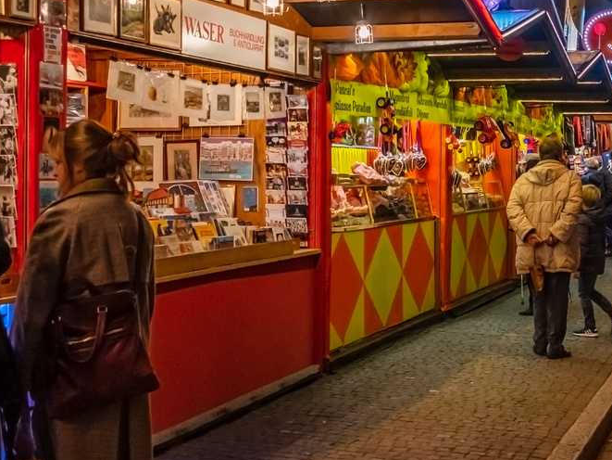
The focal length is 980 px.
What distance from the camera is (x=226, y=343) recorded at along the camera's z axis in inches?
279

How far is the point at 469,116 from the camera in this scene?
14030mm

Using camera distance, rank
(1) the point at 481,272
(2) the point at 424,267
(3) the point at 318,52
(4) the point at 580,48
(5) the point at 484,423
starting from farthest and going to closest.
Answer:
(4) the point at 580,48
(1) the point at 481,272
(2) the point at 424,267
(3) the point at 318,52
(5) the point at 484,423

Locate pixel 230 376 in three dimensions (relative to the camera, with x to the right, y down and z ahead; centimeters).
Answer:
(-55, 107, 714)

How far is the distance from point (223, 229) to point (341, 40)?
2.34 meters

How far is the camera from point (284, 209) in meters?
8.71

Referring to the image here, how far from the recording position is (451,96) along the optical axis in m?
13.2

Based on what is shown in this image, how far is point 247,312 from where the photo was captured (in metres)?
7.40

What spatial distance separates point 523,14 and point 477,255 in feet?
12.1

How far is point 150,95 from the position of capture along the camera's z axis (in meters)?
6.79

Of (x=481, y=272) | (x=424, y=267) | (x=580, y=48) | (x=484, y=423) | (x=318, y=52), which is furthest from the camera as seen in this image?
(x=580, y=48)

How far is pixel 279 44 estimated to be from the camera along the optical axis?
812cm

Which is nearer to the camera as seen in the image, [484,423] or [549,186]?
[484,423]

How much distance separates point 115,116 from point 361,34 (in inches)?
95.5

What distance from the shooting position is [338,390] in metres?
8.07

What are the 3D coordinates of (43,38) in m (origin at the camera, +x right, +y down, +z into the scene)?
(-1.44, -1.05, 5.42)

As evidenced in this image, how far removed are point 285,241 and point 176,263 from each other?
1644 mm

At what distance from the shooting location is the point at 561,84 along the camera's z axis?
15766 mm

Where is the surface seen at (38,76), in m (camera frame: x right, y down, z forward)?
(-1.45, -0.84, 5.39)

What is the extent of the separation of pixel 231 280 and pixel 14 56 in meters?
2.49

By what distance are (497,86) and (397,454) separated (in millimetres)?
10020

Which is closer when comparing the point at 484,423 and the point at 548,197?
the point at 484,423

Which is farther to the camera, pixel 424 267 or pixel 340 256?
pixel 424 267
